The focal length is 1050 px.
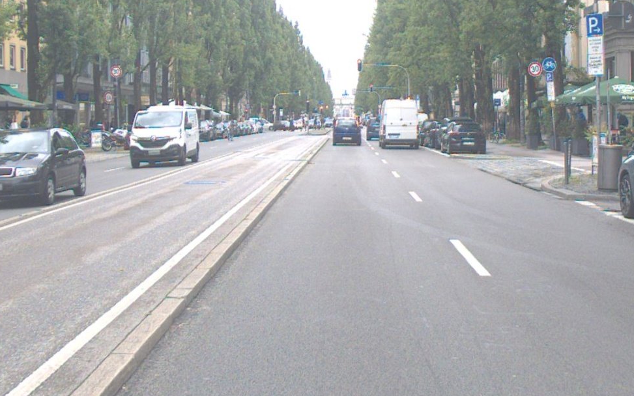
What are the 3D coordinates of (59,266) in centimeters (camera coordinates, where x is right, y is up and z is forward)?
(-249, -62, 1033)

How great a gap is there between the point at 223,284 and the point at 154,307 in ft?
5.77

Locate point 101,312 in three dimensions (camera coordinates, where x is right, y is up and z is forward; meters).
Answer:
(-1.58, -0.80, 7.85)

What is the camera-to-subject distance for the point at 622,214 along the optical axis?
1701 centimetres

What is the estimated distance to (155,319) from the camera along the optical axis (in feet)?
25.2

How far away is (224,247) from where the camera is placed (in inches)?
470

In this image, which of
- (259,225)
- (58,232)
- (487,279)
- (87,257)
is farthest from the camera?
(259,225)

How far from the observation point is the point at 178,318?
8060 mm

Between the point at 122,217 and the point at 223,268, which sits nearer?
the point at 223,268

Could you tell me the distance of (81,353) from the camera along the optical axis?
6502 mm

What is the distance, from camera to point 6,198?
19680 mm

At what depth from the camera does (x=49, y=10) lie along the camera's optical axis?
178 feet

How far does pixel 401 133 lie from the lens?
5533 centimetres

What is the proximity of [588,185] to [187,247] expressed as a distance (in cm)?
1260

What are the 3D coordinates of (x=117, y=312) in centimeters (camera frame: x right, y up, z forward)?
(-146, -80, 785)

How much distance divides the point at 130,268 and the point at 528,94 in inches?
1857

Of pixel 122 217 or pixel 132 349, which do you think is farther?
pixel 122 217

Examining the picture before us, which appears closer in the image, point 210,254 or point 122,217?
point 210,254

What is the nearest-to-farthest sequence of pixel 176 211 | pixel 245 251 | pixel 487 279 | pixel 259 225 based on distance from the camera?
1. pixel 487 279
2. pixel 245 251
3. pixel 259 225
4. pixel 176 211

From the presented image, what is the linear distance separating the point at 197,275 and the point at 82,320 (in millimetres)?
2272

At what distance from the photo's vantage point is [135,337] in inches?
279

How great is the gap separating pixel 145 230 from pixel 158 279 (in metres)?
4.30

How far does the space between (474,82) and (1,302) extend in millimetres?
66847
